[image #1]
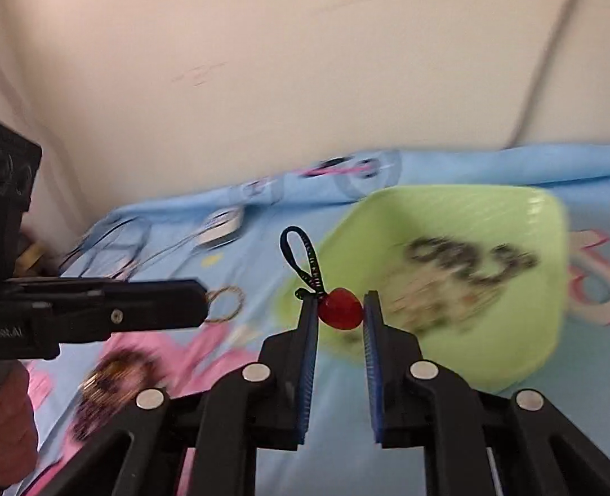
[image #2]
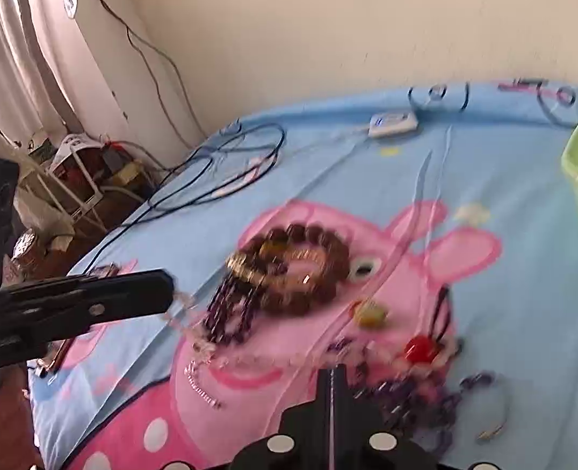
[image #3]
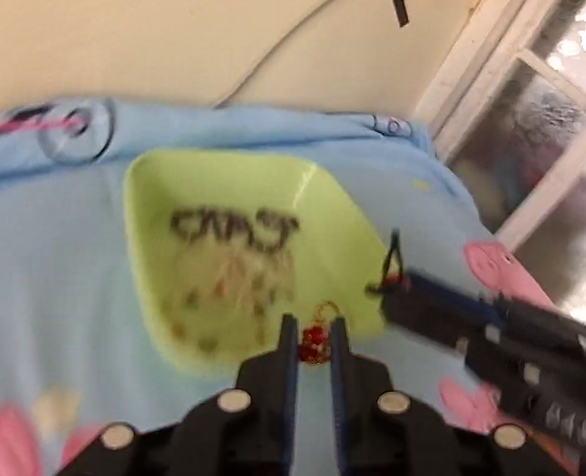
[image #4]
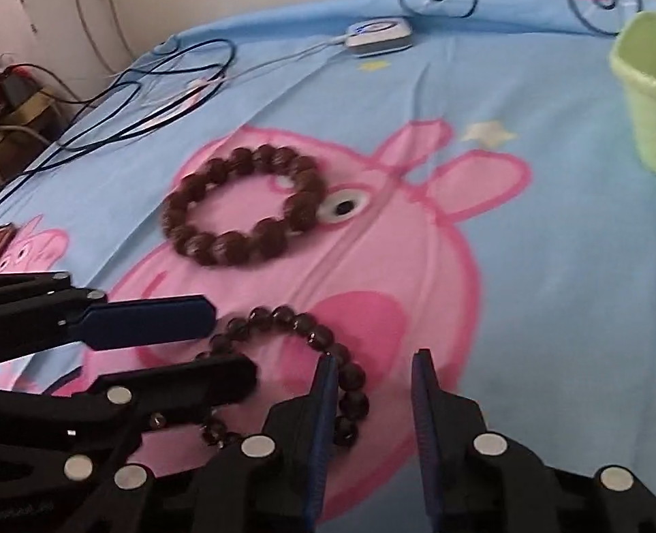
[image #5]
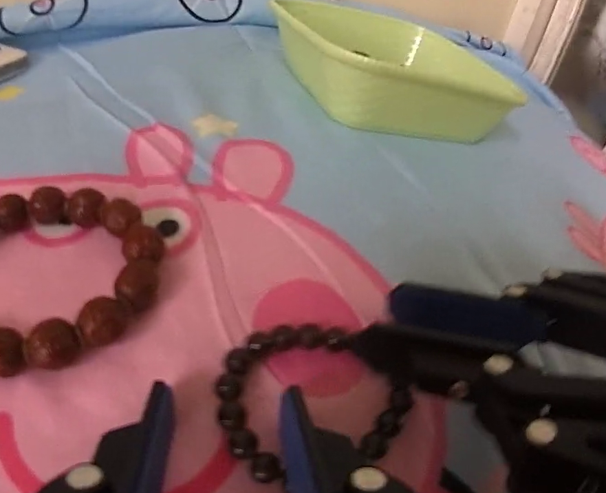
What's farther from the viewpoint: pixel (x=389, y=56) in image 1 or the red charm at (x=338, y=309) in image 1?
Pixel (x=389, y=56) in image 1.
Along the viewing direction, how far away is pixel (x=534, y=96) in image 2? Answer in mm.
Around 269 millimetres.
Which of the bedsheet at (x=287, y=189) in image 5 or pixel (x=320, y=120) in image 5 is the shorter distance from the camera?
The bedsheet at (x=287, y=189) in image 5.
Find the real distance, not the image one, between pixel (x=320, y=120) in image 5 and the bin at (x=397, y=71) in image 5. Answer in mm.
Around 63 millimetres.
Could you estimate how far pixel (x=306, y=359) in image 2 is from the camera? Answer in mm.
Around 170 millimetres.
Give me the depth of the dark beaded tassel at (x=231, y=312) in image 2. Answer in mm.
Around 216 millimetres.
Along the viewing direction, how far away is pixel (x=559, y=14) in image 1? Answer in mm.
Around 208 millimetres.
